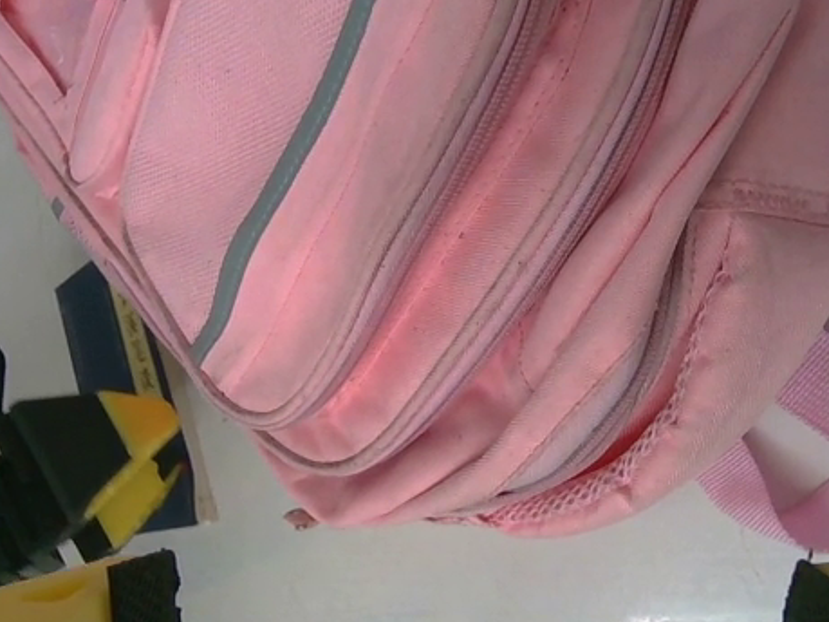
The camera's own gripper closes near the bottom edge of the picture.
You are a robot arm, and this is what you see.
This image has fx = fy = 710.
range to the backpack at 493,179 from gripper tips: 12.4 cm
